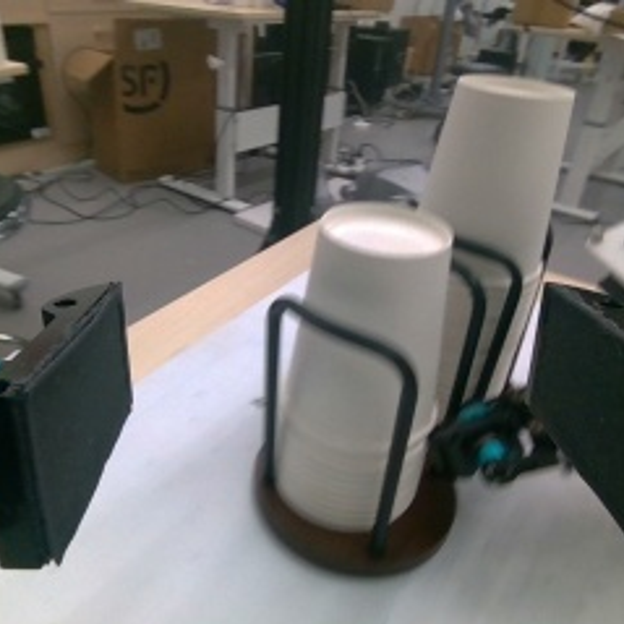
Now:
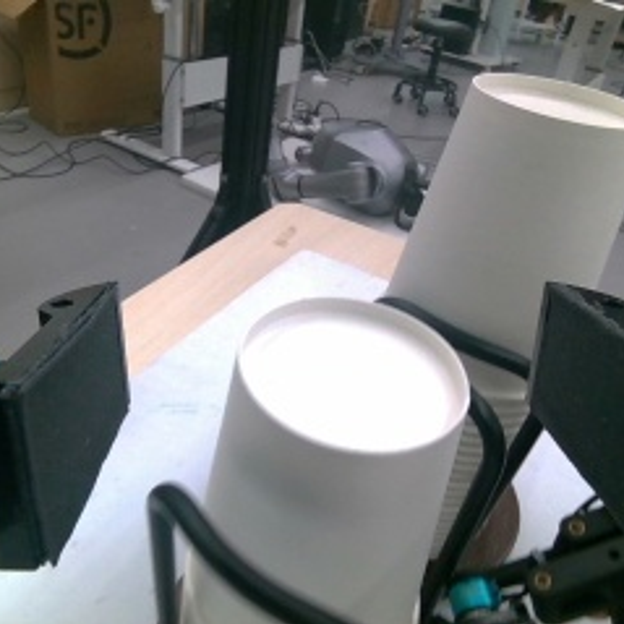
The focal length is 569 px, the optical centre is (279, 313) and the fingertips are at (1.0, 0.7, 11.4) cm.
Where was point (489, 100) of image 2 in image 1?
[468, 95]
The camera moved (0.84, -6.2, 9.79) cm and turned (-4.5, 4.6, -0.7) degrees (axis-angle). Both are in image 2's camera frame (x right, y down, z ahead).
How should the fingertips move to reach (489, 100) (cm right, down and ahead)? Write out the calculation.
Same point in image 1: (468, 95)
Lens distortion: small
Corrected for the turn = (468, 95) rotated by (4.5, -4.6, 0.7) degrees = (427, 50)
Parallax in x = 427 - 489 = -62 px
Pixels from centre = 427 - 279 = 148 px
Depth = (focal length * move right - pixels from centre * move ahead) / parallax = (569 * 0.84 - 148 * 9.79) / (-62) = (477.96 - 1448.92) / (-62) = -970.96 / (-62) = 15.7 cm
Right of the camera = (x - centre x) * depth / focal length = (489 - 279) * 15.7 / 569 = 5.8 cm
Down from the camera = (y - centre y) * depth / focal length = (100 - 313) * 15.7 / 569 = -5.9 cm
From the fingertips = (right, down, depth) - fingertips = (5.8, -5.9, 15.7) - (1.0, 0.7, 11.4) = (4.8, -6.6, 4.3) cm
Between the fingers? no
